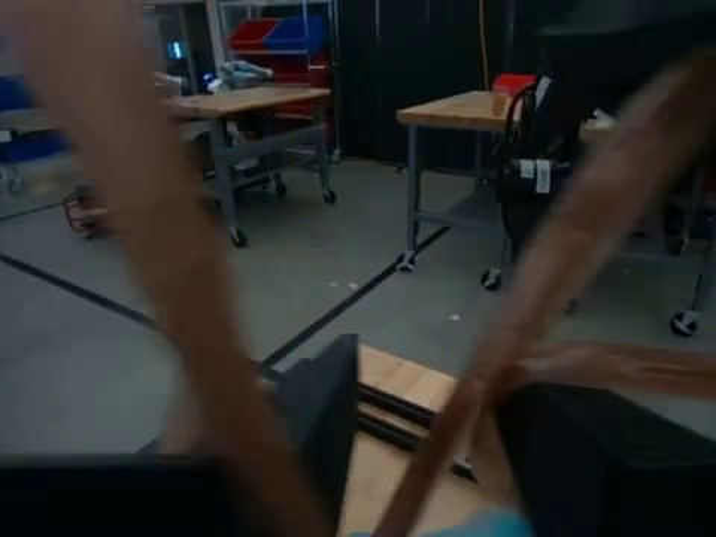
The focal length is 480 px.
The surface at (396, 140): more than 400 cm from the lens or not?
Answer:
yes
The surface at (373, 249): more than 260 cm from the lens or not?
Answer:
yes
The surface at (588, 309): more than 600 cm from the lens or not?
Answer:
no
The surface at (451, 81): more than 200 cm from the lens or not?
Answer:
yes
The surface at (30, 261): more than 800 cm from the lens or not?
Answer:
no
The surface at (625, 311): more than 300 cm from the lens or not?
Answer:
no
